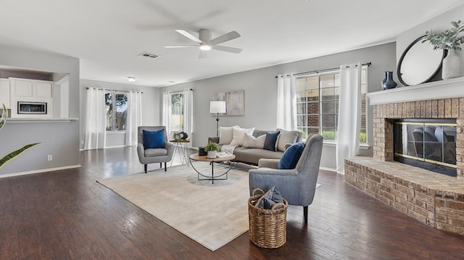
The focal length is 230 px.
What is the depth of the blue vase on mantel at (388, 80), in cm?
375.6
